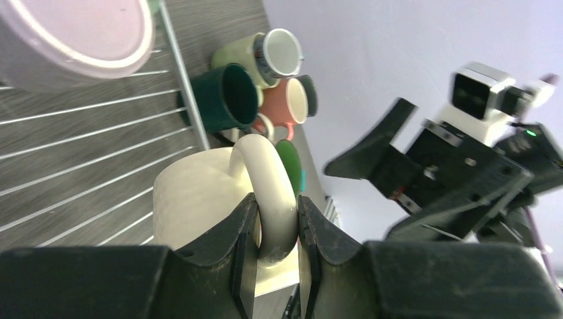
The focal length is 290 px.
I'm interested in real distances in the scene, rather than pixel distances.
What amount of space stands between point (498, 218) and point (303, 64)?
1.801 feet

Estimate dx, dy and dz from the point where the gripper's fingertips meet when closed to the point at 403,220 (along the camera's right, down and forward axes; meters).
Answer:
(0.101, 0.030, 0.081)

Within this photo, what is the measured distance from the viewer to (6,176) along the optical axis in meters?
0.237

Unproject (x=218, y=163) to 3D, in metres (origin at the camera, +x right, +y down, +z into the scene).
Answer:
(-0.038, 0.001, 0.171)

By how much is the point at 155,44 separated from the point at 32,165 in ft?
0.692

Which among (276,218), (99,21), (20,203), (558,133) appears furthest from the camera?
(558,133)

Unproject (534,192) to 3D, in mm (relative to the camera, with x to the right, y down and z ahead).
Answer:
(276, 34, 309)

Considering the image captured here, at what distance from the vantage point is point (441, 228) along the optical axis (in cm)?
25.0

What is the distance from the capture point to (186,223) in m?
0.155

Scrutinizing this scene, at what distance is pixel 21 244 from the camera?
24.1 cm

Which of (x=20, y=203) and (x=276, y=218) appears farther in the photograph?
(x=20, y=203)

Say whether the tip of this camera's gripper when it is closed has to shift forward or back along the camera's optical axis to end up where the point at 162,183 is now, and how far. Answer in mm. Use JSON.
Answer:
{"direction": "forward", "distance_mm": 26}

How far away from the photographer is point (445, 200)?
9.32 inches

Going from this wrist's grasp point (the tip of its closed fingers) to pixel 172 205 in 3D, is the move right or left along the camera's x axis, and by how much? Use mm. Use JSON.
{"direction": "left", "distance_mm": 60}

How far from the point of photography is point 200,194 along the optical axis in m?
0.162

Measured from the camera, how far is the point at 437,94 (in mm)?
654

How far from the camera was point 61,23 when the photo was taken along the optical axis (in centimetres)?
16.9

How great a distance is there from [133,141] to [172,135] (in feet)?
0.198

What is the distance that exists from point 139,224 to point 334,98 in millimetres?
564

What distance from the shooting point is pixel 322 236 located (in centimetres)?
8.5

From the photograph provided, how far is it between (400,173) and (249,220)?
244 mm

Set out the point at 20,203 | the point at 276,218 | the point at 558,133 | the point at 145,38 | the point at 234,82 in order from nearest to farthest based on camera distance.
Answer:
the point at 276,218, the point at 145,38, the point at 20,203, the point at 234,82, the point at 558,133

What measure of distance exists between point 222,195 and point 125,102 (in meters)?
0.249

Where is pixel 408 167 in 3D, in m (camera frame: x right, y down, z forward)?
(0.135, 0.007, 0.304)

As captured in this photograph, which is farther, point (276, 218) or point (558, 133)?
point (558, 133)

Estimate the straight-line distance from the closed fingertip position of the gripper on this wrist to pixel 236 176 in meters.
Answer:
0.029
